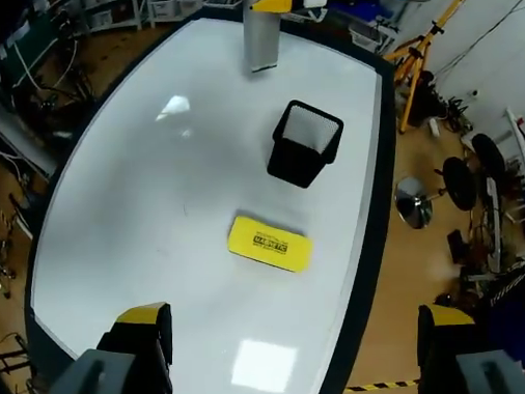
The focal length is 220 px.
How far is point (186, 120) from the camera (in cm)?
32.7
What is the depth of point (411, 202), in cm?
139.2
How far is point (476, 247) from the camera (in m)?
1.503
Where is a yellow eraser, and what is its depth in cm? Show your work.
Location: (253, 240)
Edges: (230, 231), (309, 257)
Apparent size = sqrt((309 - 230)^2 + (257 - 231)^2) = 83 px
Physical size ≈ 11.0 cm
Distance = focal length * physical size / apparent size = 220 * 11.0 / 83 = 29.2 cm
